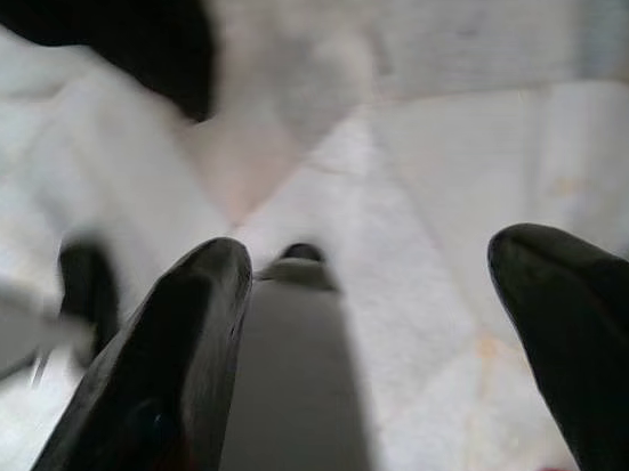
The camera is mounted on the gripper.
| camera range to the spot at [518, 250] | 9.1 centimetres |
| lens-to-spot at [323, 235] distance | 61.5 centimetres |
| the spot at [206, 246] depth | 9.1 centimetres |
| the spot at [414, 205] to the spot at [547, 342] straight line | 54.1 centimetres |
